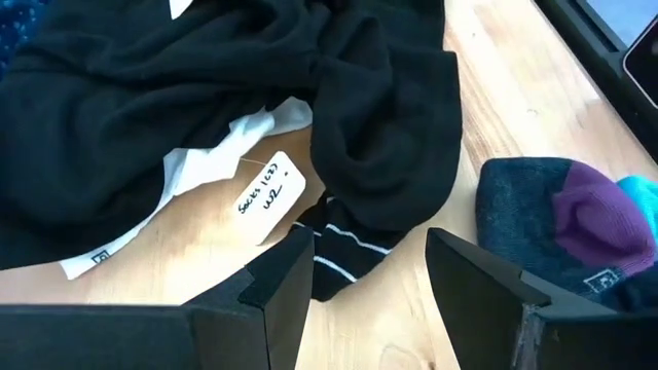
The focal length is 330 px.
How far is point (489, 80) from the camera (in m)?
0.237
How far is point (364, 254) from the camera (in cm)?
15.9
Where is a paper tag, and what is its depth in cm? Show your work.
Location: (265, 200)
Edge pixels: (242, 228), (295, 166)
Span in pixels = √((295 − 242)² + (228 − 166)²) = 82 px
Physical span ≈ 5.2 cm
Distance from the camera = focal length × physical span / span in pixels = 330 × 5.2 / 82 = 20.9 cm
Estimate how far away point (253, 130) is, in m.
0.210
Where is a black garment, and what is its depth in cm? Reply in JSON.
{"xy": [129, 83], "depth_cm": 19.5}
